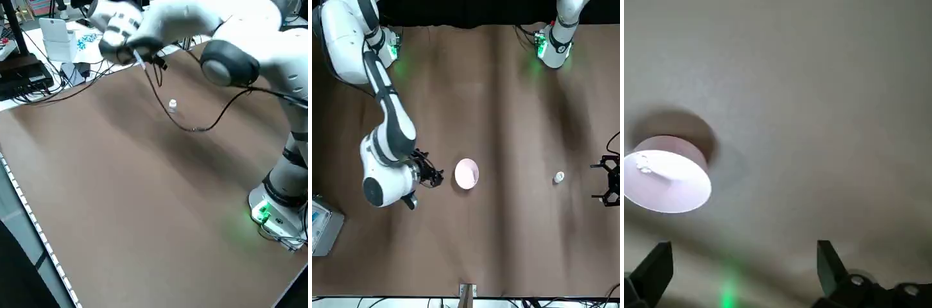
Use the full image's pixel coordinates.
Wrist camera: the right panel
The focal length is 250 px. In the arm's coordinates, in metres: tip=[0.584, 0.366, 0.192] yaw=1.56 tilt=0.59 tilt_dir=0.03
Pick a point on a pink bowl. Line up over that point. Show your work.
Pink bowl: pixel (664, 181)
Where the gripper would land: (749, 99)
Gap right in the image ≈ -0.131 m
Gap up in the image ≈ -0.122 m
Image right, in the arm's axes = (cos(yaw), sin(yaw)) = (cos(1.56), sin(1.56)) = (0.011, 1.000)
Image up, in the arm's axes = (-sin(yaw), cos(yaw)) = (-1.000, 0.011)
Move = gap right * image right + gap up * image up = -0.131 * (0.011, 1.000) + (-0.122) * (-1.000, 0.011) = (0.121, -0.132) m
New position = tip + move = (0.584, 0.366) + (0.121, -0.132) = (0.705, 0.234) m
Distance to move = sqrt(0.121^2 + (-0.132)^2) = 0.179 m
Lined up to begin with (within 0.02 m)? 0.179 >= 0.02, so no
